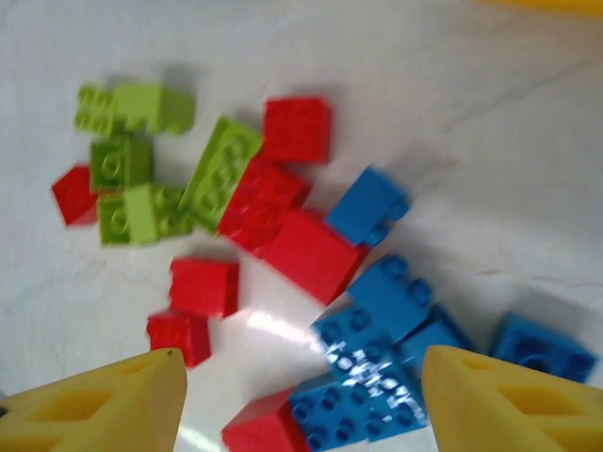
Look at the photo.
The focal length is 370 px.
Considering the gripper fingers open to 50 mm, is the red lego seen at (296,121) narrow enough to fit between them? Yes.
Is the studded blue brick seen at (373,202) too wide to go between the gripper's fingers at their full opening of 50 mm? No.
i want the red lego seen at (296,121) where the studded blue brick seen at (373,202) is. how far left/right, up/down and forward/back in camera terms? Right: 33 mm, down: 42 mm and back: 24 mm.
